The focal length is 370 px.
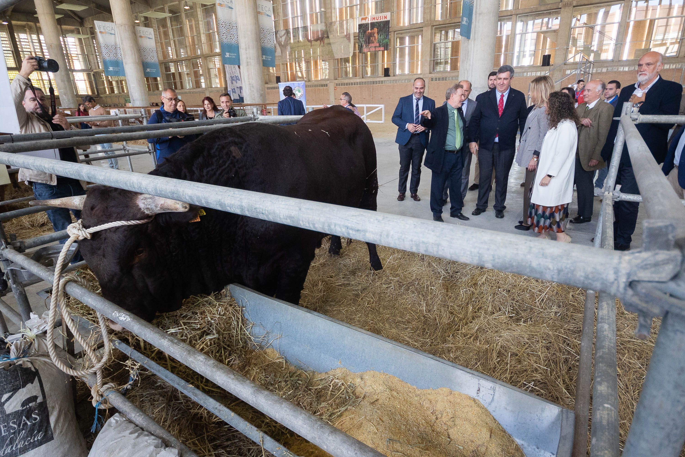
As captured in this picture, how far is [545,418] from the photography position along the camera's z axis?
1.26 m

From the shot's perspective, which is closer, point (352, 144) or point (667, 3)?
point (352, 144)

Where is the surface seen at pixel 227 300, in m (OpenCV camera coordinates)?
(-0.69, 0.43, 2.24)

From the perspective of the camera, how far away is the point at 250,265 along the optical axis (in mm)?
2528

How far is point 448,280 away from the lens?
3.70 meters

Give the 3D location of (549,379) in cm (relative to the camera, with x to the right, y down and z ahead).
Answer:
(137, 99, 243)

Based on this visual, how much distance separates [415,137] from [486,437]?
16.4 ft

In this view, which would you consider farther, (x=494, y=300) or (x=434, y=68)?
(x=434, y=68)

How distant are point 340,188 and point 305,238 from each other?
30.6 inches

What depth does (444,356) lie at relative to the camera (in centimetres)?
276

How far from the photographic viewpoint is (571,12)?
51.1ft

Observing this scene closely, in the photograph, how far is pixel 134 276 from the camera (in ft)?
5.94

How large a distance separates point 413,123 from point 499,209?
1852 millimetres

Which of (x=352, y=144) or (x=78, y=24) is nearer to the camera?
(x=352, y=144)

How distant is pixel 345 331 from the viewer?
69.5 inches

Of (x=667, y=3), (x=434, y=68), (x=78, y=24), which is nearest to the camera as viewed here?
(x=667, y=3)

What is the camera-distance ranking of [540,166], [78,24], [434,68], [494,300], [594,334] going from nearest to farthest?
[594,334] → [494,300] → [540,166] → [434,68] → [78,24]

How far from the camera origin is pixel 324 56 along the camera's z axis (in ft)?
74.4

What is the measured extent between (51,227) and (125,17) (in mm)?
15071

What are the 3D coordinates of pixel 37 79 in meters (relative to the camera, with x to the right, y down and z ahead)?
(-25.47, -12.44, 31.12)

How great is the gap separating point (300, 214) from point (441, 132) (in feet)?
15.6

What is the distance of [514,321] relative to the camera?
3.03 metres

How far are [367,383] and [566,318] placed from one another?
2.13m
